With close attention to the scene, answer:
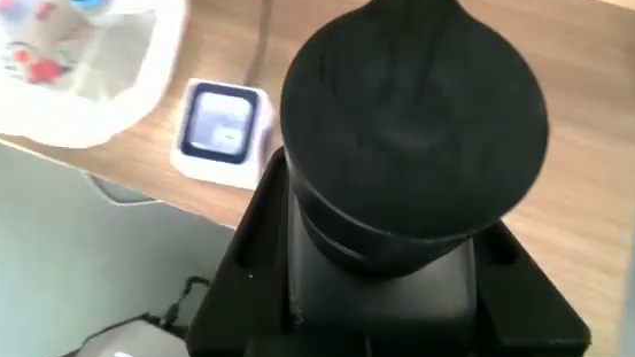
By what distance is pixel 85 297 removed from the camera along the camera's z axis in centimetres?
116.6

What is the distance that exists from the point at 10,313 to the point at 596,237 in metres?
1.514

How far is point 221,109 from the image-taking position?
0.444 metres

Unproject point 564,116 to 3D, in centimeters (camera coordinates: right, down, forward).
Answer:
(33.6, -8.4, 49.7)

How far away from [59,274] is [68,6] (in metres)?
0.972

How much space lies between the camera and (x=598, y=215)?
1.529 feet

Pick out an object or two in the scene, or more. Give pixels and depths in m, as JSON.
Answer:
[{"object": "scanner", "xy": [221, 134], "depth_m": 0.442}]

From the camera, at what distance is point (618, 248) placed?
0.456 meters

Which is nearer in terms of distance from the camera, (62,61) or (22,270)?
(62,61)

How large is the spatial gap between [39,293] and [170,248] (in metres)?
0.422

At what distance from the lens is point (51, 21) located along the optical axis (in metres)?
0.517

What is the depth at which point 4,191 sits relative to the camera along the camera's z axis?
4.132 feet

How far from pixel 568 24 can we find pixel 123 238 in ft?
4.142

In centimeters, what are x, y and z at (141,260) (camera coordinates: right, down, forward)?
(-55.0, 25.6, 118.6)

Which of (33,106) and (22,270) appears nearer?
(33,106)

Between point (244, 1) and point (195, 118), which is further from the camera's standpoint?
point (244, 1)

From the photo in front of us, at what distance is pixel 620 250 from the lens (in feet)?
1.492

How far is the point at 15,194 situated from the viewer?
4.114 ft
